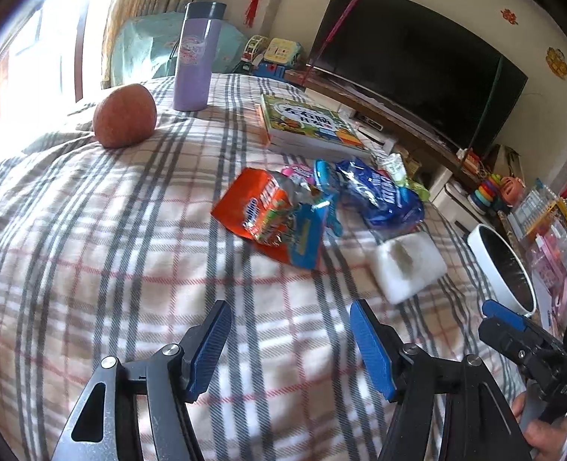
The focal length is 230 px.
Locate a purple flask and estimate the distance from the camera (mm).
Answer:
(195, 59), 268 mm

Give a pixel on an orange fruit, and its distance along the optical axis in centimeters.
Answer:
(124, 115), 21.0 centimeters

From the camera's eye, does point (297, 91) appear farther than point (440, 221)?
Yes

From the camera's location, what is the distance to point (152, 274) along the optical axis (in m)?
0.148

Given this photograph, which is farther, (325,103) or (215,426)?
(325,103)

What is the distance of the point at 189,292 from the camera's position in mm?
150

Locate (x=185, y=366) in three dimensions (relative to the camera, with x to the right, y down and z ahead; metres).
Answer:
(-0.034, 0.045, 0.065)

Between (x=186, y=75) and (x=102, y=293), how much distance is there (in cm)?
33.8

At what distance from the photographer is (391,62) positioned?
952mm

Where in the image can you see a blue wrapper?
(381, 192)

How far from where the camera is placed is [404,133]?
3.261ft

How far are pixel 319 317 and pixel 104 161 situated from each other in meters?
0.291

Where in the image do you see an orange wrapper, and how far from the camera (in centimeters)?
(263,209), 17.5 centimeters

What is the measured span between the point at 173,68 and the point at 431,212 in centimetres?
142.4

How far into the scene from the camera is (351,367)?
0.140 meters

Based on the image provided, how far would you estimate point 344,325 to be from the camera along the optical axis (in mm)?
160

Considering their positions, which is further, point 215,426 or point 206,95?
point 206,95

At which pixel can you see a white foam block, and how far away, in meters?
(409, 267), 0.172 meters

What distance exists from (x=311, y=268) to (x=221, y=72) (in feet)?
5.138

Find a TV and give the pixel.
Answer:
(419, 59)

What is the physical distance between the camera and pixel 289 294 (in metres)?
0.171

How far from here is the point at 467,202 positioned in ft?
3.279

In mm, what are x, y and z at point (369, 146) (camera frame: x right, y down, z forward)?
(174, -175, 437)
